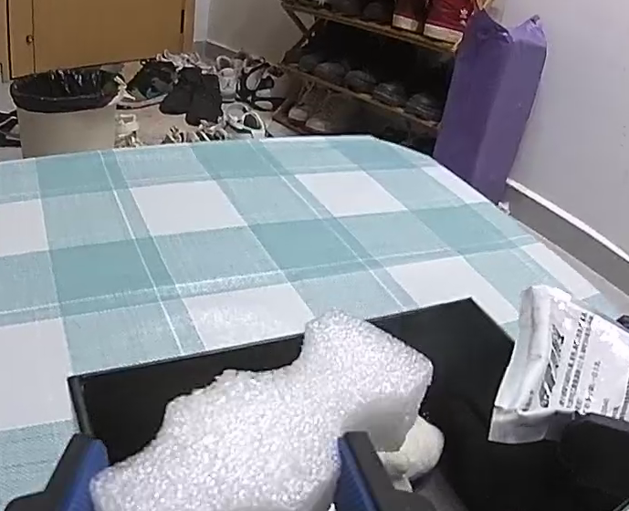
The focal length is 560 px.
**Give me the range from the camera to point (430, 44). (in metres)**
Approximately 1.359 m

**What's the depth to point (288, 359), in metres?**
Approximately 0.207 m

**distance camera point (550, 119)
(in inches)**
Approximately 55.9 in

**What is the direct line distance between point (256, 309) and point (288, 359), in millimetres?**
Approximately 131 mm

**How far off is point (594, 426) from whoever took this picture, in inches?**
Approximately 4.8 in

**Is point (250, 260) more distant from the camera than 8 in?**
Yep

